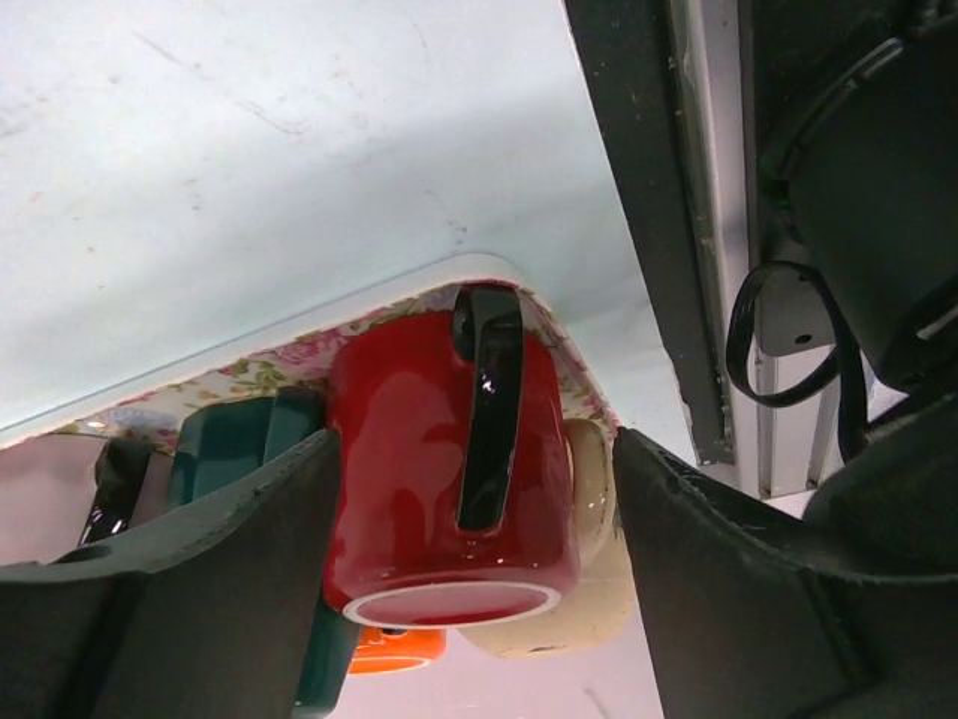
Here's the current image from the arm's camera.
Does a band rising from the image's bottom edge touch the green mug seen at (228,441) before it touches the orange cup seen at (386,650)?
no
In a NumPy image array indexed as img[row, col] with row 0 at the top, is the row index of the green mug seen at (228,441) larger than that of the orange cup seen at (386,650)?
no
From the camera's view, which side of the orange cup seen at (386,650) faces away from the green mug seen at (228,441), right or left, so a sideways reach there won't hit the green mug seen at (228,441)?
right
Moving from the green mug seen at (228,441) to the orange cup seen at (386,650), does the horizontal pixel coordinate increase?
yes
